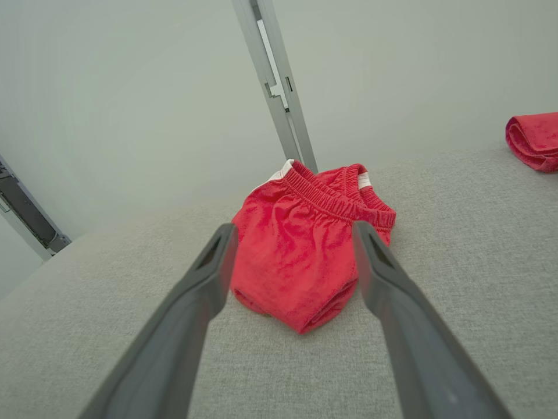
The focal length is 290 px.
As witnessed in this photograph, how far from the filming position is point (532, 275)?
20.2 cm

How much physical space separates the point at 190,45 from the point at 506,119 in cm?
76.3

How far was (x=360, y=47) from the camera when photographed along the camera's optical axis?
24.42 inches

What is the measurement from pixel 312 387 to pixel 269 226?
139 mm

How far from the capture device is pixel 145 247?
1.447 ft

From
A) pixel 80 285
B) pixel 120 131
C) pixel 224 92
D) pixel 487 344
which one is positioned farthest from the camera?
pixel 120 131

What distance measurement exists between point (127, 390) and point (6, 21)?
1.113 metres

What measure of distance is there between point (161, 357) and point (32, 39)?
1056 mm

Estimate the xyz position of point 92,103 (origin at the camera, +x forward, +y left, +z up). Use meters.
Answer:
(0.818, 0.534, 0.305)

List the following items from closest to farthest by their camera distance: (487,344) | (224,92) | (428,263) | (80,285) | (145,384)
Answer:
(145,384)
(487,344)
(428,263)
(80,285)
(224,92)

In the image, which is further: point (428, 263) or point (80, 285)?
point (80, 285)

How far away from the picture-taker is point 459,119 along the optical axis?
2.155ft

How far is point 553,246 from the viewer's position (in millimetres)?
215

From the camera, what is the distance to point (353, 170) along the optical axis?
304 millimetres

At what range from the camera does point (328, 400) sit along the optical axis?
0.183m

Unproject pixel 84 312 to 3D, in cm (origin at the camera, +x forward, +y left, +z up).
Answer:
(35.1, 23.9, -12.6)

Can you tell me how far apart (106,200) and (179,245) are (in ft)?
2.517

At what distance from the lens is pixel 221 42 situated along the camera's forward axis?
0.672m

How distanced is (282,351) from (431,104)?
659 millimetres

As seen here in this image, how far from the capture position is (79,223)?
110.2 cm

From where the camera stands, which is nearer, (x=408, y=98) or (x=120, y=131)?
(x=408, y=98)

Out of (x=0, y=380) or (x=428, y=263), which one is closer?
(x=428, y=263)

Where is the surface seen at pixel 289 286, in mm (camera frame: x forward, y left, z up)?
(224, -8, -60)
